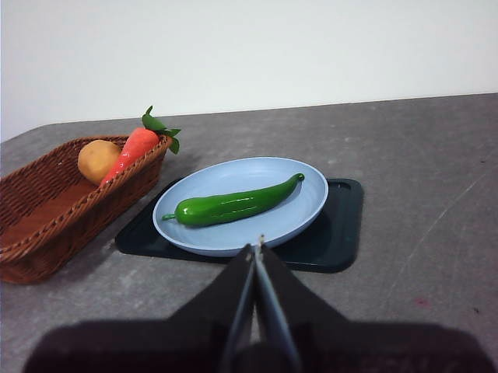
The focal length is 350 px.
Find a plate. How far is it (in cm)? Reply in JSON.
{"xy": [281, 223], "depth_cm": 37.7}
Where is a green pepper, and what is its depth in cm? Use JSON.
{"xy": [199, 211], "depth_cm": 37.8}
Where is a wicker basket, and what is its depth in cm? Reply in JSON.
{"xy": [57, 202], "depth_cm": 50.4}
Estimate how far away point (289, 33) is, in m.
0.69
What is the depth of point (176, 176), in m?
0.55
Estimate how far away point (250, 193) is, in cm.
39.3
